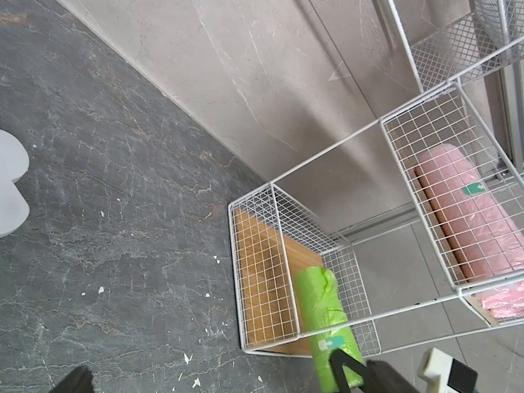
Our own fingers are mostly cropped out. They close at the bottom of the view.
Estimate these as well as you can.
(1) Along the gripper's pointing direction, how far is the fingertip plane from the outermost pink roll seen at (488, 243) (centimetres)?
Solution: 16.8
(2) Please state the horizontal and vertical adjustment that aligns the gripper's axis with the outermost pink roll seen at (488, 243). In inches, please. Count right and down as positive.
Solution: (+8.7, +2.4)
